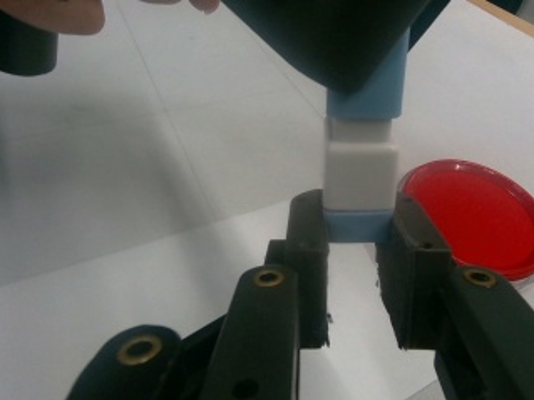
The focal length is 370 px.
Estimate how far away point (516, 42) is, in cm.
37.4
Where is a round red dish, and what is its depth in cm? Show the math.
Position in the image: (486, 213)
Edge pixels: (442, 160), (529, 275)
Size in the image = √((529 - 442)² + (275 - 160)²) = 144 px
True size ≈ 7.4 cm
Distance = focal length × true size / size in the image = 370 × 7.4 / 144 = 19.0 cm
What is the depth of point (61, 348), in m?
0.131
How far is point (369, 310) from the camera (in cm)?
15.5
